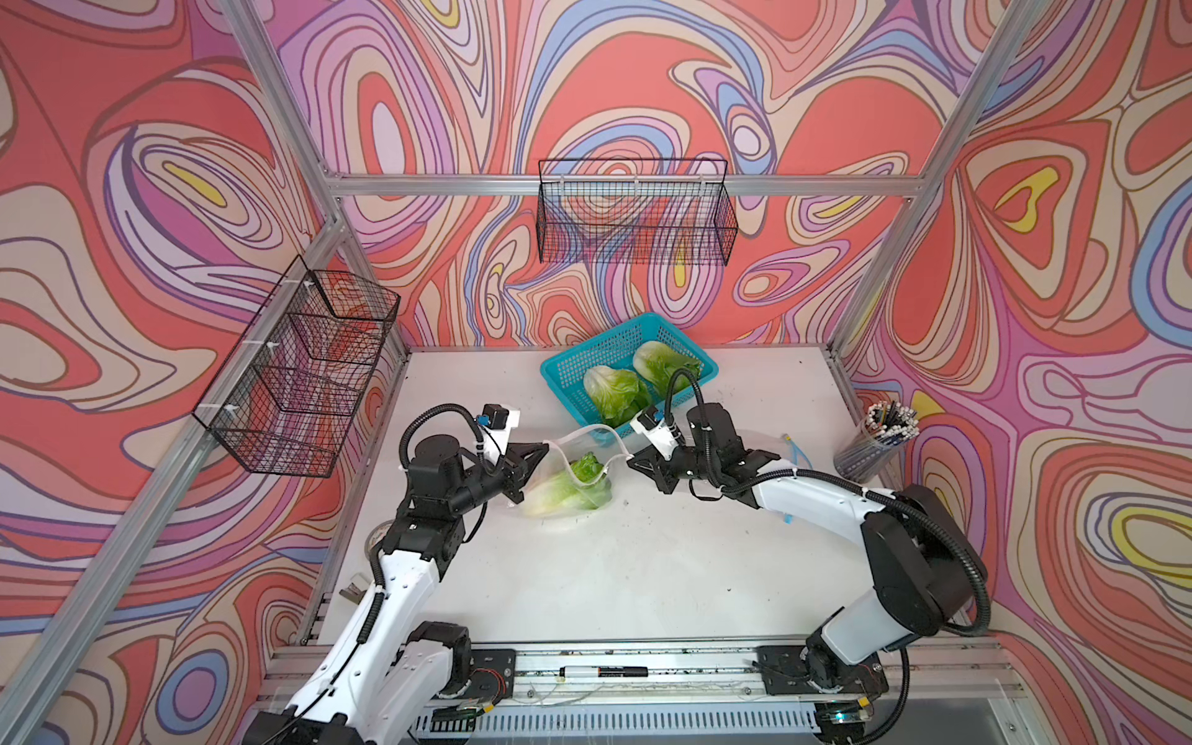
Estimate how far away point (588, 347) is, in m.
1.105
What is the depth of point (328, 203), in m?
0.915
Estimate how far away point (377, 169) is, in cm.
89.6
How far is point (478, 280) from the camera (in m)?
1.104
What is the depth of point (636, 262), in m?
1.093
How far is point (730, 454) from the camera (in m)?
0.703
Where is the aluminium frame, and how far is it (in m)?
(341, 221), 0.937 m
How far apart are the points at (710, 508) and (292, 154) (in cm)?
104.4
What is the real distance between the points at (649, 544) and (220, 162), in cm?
94.5
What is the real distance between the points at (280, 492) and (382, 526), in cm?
18.5
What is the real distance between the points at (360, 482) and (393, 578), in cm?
60.6
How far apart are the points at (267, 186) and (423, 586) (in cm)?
72.1
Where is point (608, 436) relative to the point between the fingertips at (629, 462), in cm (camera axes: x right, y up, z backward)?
-4.0, 4.9, -0.7
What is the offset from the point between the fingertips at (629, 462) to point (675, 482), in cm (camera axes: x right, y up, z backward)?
7.6, -2.4, 6.6
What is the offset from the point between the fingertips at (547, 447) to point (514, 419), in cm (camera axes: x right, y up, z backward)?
-3.8, 5.2, 8.6
